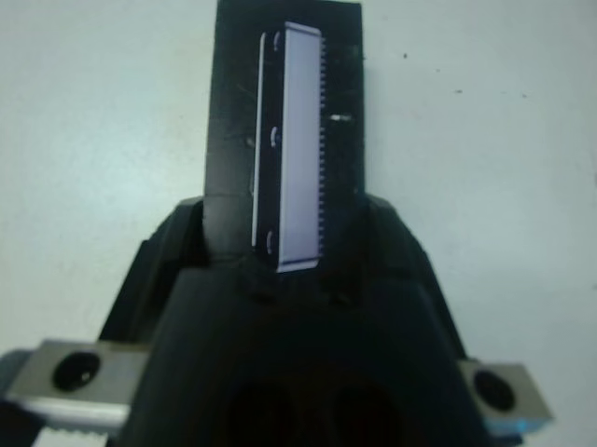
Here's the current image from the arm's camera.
the depth at the surface at (262, 194)?
A. 53 mm B. 94 mm
B.
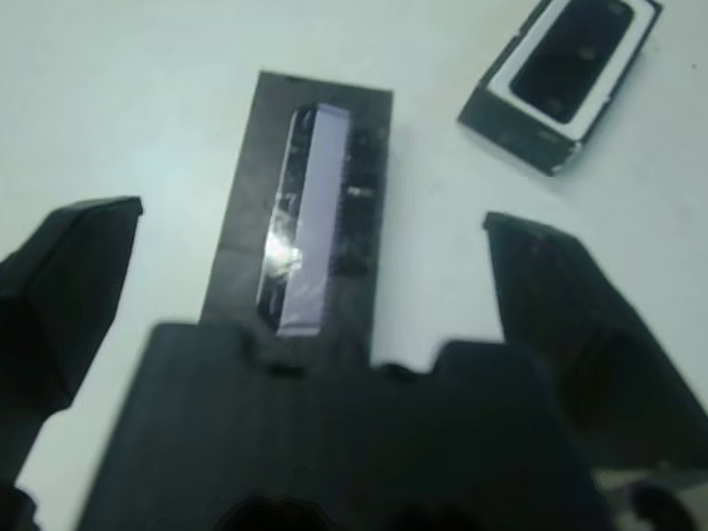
the depth at the surface at (592, 52)?
A. 201 mm B. 377 mm
A.
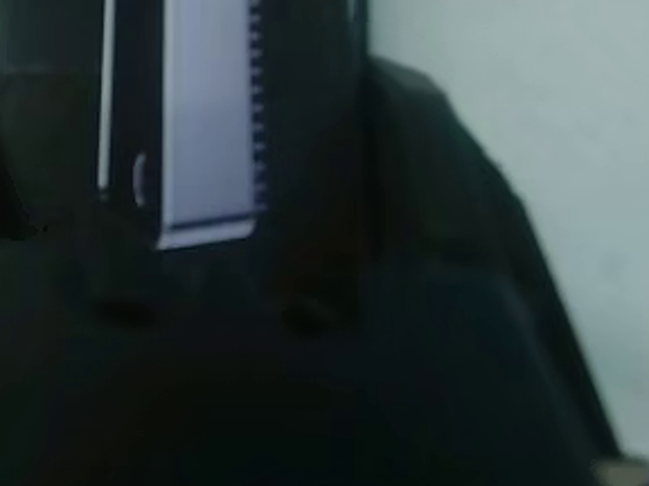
the depth at the surface at (472, 43)?
A. 163 mm B. 451 mm C. 98 mm D. 271 mm
A.
